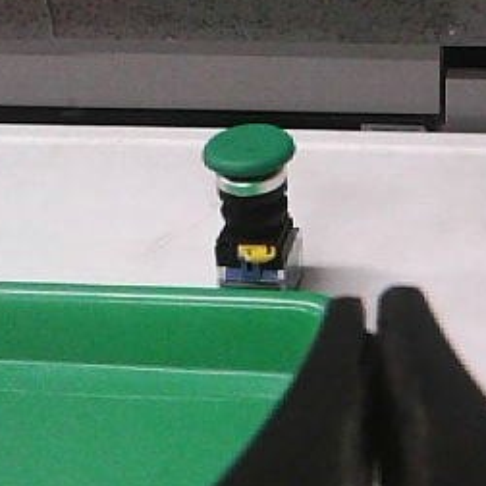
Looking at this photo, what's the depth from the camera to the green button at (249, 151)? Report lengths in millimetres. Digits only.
385

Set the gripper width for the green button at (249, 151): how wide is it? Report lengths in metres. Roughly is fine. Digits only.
0.04

